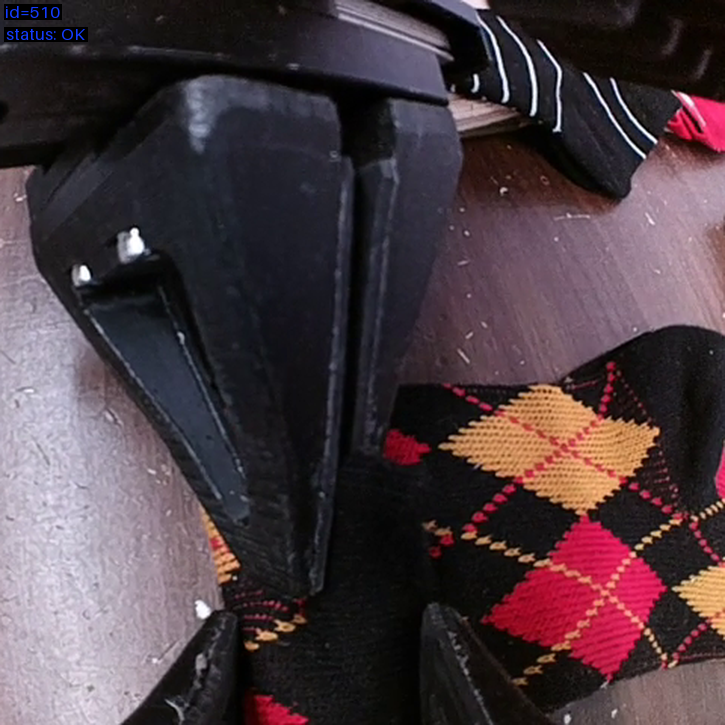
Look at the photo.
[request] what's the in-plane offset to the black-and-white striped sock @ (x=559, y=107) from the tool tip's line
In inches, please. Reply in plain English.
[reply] 3.2 in to the right and 4.2 in up to line up with the black-and-white striped sock @ (x=559, y=107).
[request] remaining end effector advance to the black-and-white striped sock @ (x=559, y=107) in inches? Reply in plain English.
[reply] Close to 4.4 in.
